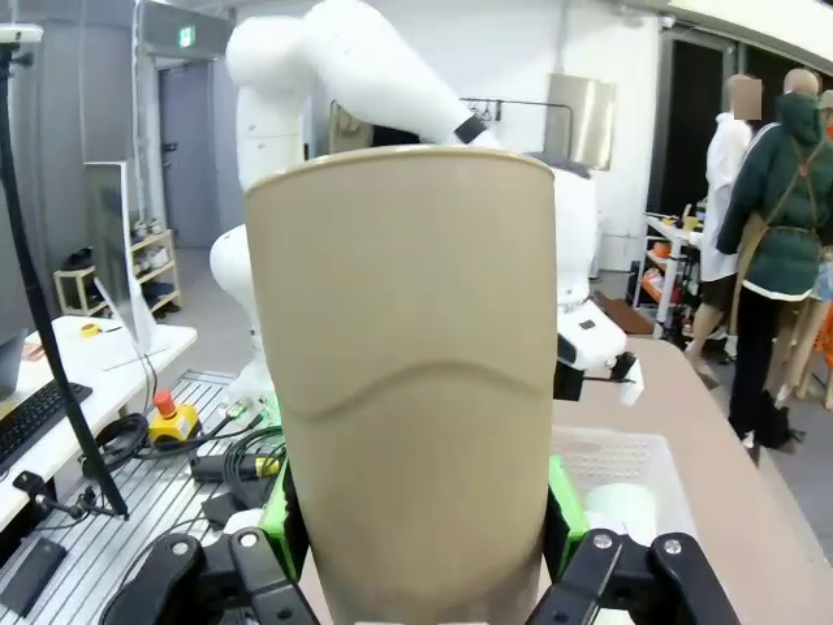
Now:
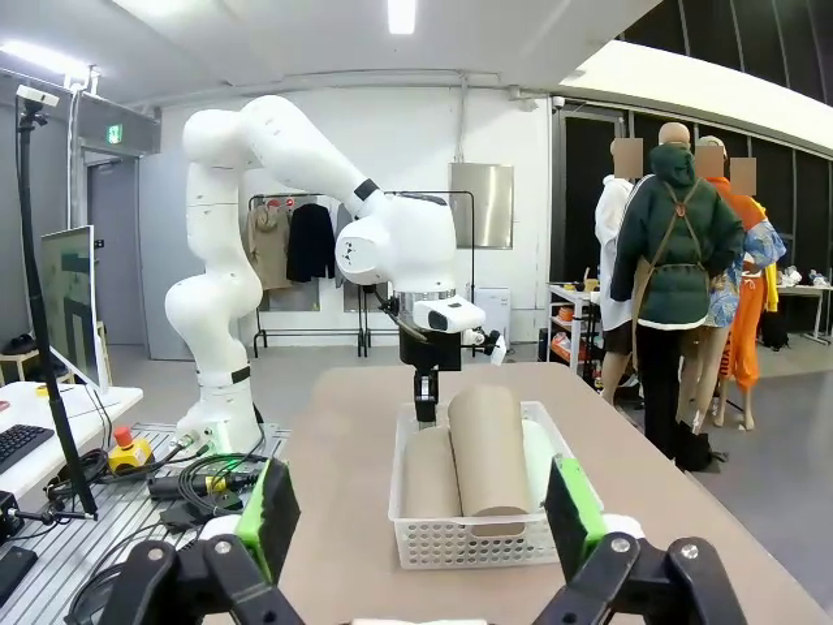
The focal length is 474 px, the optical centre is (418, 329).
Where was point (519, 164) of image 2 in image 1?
[622, 83]
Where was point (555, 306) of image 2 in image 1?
[650, 240]
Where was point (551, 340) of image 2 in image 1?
[642, 275]
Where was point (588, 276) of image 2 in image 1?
[689, 214]
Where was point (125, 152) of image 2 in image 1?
[197, 56]
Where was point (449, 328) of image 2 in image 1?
[577, 362]
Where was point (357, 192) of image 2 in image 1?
[458, 132]
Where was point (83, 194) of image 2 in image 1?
[154, 99]
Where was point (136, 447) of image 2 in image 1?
[179, 415]
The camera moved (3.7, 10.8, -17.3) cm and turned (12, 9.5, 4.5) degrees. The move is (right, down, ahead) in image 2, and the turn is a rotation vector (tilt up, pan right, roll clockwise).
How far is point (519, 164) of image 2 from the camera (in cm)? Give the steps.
Match in image 1: (622, 83)
Lens distortion: too large to triangulate
Depth ≈ 398.2 cm
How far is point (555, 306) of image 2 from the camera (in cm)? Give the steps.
Match in image 1: (650, 240)
Lens distortion: too large to triangulate
Depth ≈ 354.2 cm
